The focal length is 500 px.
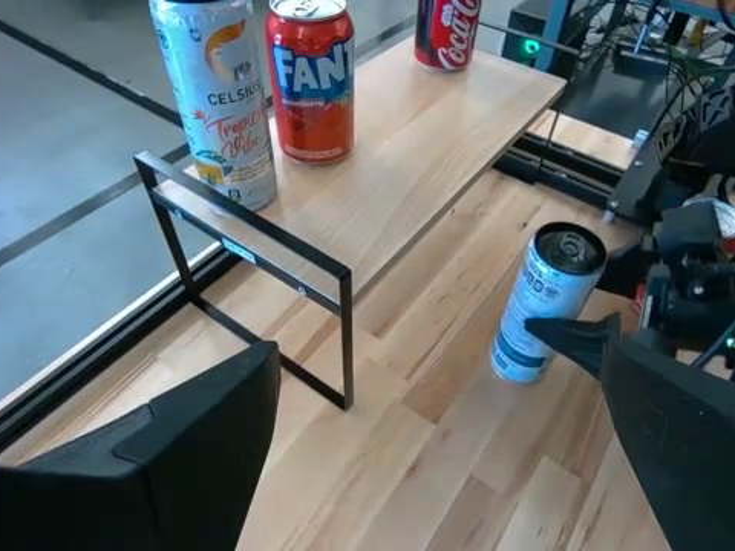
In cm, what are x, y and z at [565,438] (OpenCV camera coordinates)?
(17.4, 14.3, 42.2)

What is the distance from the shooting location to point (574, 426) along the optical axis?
43.0 cm

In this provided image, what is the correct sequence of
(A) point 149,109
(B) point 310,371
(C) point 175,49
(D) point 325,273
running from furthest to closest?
1. (A) point 149,109
2. (B) point 310,371
3. (D) point 325,273
4. (C) point 175,49

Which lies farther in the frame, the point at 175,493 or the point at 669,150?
the point at 669,150

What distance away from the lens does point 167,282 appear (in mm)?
521

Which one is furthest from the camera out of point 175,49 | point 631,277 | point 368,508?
point 631,277

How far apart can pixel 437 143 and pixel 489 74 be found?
0.156 metres

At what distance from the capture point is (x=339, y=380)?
46.1 cm

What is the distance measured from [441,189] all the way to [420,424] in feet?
0.672

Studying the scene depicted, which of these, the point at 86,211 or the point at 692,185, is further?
the point at 86,211

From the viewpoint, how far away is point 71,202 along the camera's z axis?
196.9 cm

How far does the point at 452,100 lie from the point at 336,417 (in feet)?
1.097

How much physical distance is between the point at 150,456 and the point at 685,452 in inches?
3.13

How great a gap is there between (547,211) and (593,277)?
29.2 cm

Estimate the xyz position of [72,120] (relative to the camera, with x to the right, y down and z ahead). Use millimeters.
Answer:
(-1343, -710, 2340)

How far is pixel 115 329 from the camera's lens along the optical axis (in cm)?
48.3

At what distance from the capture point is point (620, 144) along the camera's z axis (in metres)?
0.716

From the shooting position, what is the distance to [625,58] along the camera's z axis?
211.1 cm

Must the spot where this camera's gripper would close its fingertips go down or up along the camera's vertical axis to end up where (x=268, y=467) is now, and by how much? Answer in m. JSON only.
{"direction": "down", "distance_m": 0.137}

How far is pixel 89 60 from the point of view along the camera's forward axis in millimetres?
2679

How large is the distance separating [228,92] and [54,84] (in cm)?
278.8

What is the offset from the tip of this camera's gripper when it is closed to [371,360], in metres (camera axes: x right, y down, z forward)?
(-0.012, 0.061, 0.366)

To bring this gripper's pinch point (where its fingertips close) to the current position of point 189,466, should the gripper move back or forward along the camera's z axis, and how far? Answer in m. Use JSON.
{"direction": "back", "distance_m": 0.037}

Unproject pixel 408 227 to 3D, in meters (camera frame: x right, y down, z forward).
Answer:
(0.032, -0.037, 0.383)

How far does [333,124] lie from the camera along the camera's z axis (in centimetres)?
39.7

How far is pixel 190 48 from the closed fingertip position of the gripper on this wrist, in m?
0.262
